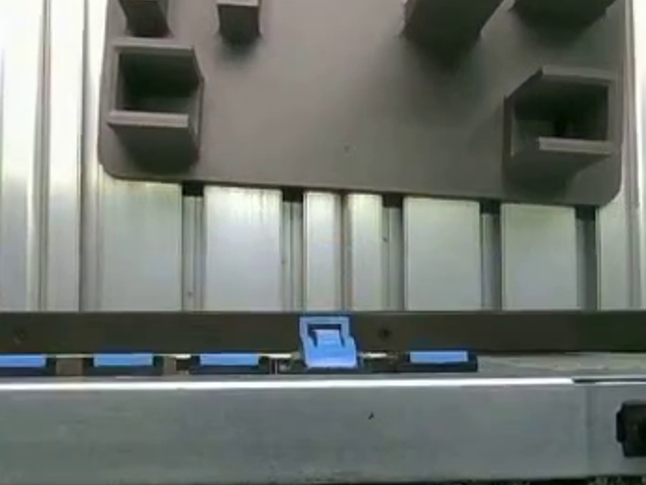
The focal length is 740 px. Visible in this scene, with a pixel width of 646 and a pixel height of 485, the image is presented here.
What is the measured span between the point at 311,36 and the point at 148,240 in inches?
4.08

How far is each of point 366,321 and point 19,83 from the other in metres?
0.166

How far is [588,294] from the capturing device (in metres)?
0.299

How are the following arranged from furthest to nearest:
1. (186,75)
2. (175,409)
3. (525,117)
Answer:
1. (525,117)
2. (186,75)
3. (175,409)

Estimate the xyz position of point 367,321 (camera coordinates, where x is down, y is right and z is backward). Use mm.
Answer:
(30, 17, -277)

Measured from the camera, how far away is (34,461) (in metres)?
0.115

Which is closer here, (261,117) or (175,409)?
(175,409)

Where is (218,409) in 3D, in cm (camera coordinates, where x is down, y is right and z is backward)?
(2.7, -1.7, -11.8)

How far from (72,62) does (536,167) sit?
0.612ft

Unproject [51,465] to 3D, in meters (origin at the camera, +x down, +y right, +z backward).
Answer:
(0.036, -0.044, -0.115)

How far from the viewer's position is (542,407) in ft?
0.400

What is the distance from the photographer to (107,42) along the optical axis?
0.253m

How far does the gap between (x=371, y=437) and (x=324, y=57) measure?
20.9cm

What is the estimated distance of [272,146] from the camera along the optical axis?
29.4cm

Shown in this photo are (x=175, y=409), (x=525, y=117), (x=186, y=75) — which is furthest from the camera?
(x=525, y=117)

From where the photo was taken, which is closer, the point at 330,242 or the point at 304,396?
the point at 304,396

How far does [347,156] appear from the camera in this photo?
29.5 centimetres

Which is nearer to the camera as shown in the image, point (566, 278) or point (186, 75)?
point (186, 75)

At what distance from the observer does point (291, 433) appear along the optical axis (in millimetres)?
118

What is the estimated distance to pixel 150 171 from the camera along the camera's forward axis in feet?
0.948

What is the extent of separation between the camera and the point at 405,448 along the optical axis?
4.70 inches

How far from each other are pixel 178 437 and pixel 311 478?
0.023 m
